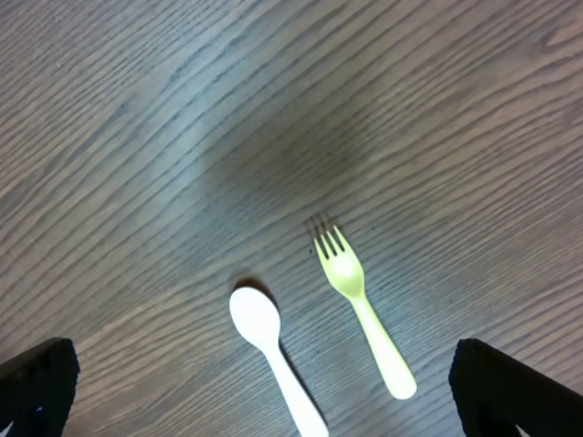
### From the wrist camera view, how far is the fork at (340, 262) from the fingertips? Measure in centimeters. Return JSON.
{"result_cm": 19.4}

